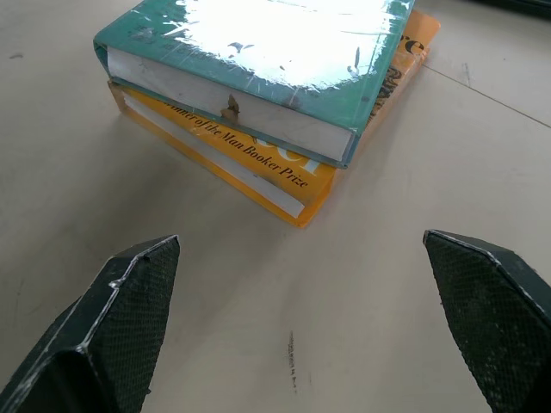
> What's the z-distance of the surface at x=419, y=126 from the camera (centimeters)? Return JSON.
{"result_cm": 24.5}
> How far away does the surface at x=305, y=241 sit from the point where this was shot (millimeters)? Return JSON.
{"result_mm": 196}
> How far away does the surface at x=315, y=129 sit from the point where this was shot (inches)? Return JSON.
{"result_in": 7.1}
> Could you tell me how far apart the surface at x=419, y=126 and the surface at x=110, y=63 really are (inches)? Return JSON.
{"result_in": 8.3}
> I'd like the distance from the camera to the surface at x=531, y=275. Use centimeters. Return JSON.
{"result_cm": 6.6}
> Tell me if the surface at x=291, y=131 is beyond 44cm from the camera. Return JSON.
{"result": false}
